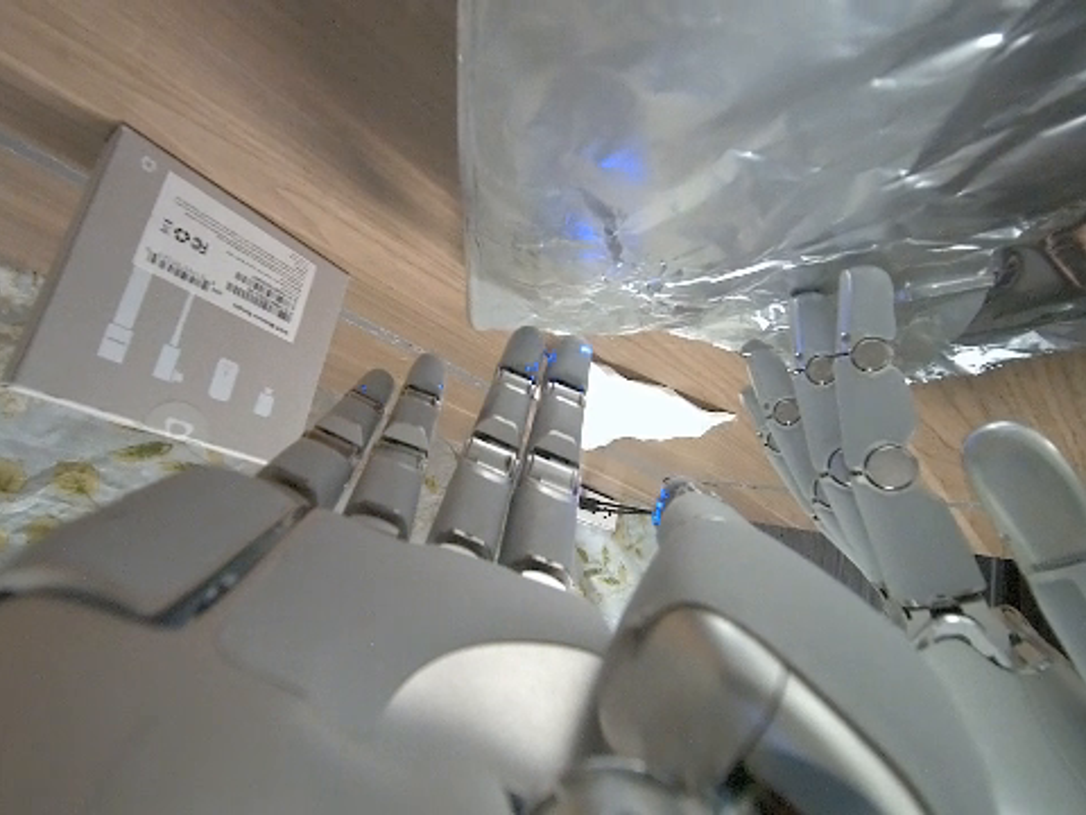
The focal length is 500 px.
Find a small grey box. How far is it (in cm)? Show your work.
Position in the image: (179, 281)
Edges: (147, 427), (233, 198)
Size in pixels = √((233 − 147)² + (427 − 198)²) = 245 px
Real size ≈ 9.9 cm
Depth = focal length × real size ÷ size in pixels = 500 × 9.9 ÷ 245 = 20.2 cm
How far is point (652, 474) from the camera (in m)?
0.57
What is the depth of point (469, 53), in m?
0.12
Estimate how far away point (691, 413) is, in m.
0.32
